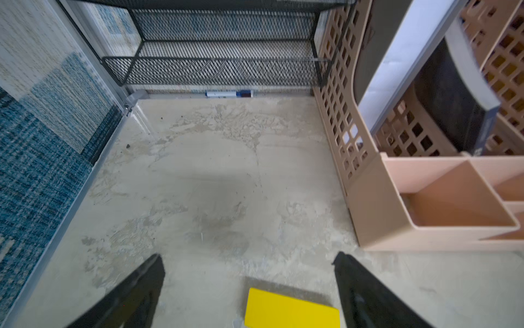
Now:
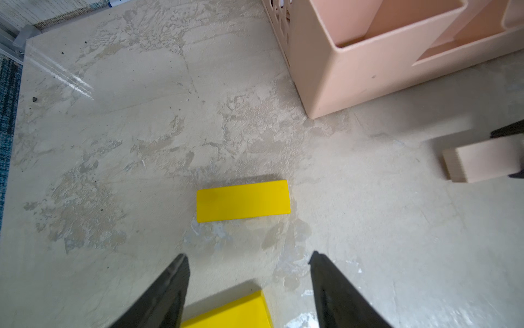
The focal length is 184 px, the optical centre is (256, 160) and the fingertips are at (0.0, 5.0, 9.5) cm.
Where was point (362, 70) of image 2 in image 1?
[425, 238]
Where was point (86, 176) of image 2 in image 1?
[147, 230]
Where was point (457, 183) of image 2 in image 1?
out of view
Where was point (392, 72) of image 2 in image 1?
[447, 243]
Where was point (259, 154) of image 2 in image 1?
[310, 268]
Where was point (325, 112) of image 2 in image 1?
[377, 249]
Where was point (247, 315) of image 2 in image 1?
out of view
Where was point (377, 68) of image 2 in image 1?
[436, 240]
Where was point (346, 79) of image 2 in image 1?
[410, 240]
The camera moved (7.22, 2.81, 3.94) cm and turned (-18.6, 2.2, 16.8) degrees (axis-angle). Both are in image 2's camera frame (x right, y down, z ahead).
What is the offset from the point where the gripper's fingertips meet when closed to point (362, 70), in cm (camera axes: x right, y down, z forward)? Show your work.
Match in image 1: (425, 238)
Lens distortion: small, but non-square pixels can throw off triangulation
Estimated depth ≈ 13.8 cm
Right of the camera ≈ 8.0 cm
Down from the camera ≈ -6.3 cm
From the fingertips = (right, down, depth) − fingertips = (8.0, -6.3, 13.8) − (0.0, 5.0, 9.5) = (8.0, -11.3, 4.3) cm
Between the fingers? no
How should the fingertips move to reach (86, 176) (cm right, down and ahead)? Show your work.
Match in image 1: (147, 230)
Lens distortion: small
With the camera's turn undone = (147, 230) rotated by (18.6, -2.2, -16.8) degrees = (163, 196)
Shift in x = 163 − 86 = 77 px
Pixels from centre = 163 − 256 = -93 px
Depth = (focal length × move right − pixels from centre × move ahead) / shift = (184 × 7.22 − (-93) × 3.94) / 77 = (1328.48 − (-366.42)) / 77 = 1694.9 / 77 = 22.0 cm
Right of the camera = (x − centre x) × depth / focal length = (86 − 256) × 22.0 / 184 = -20.3 cm
Down from the camera = (y − centre y) × depth / focal length = (176 − 160) × 22.0 / 184 = 1.9 cm
From the fingertips = (right, down, depth) − fingertips = (-20.3, 1.9, 22.0) − (0.0, 5.0, 9.5) = (-20.3, -3.1, 12.5) cm
Between the fingers? no
